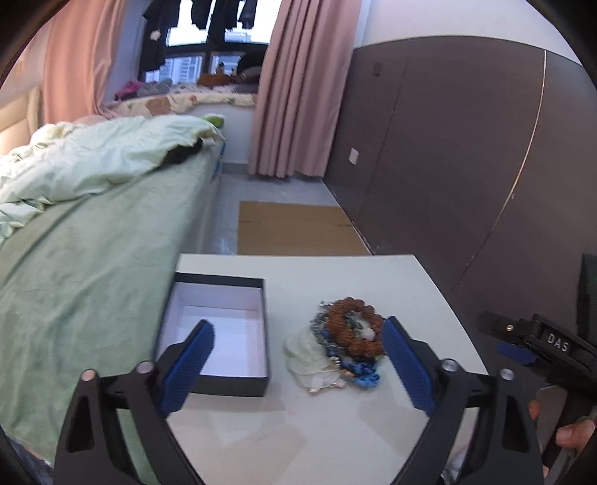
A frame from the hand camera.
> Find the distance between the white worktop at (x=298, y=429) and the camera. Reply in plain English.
The distance from the camera to the white worktop at (x=298, y=429) is 180 mm.
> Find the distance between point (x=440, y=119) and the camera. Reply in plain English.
The distance from the camera to point (x=440, y=119) is 660 mm.
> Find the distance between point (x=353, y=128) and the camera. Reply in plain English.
The distance from the camera to point (x=353, y=128) is 1332 mm.
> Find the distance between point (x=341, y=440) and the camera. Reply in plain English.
The distance from the camera to point (x=341, y=440) is 175 mm.
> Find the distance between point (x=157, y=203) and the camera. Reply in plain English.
The distance from the camera to point (x=157, y=203) is 445 mm.
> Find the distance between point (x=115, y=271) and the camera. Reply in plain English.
The distance from the camera to point (x=115, y=271) is 274 mm.
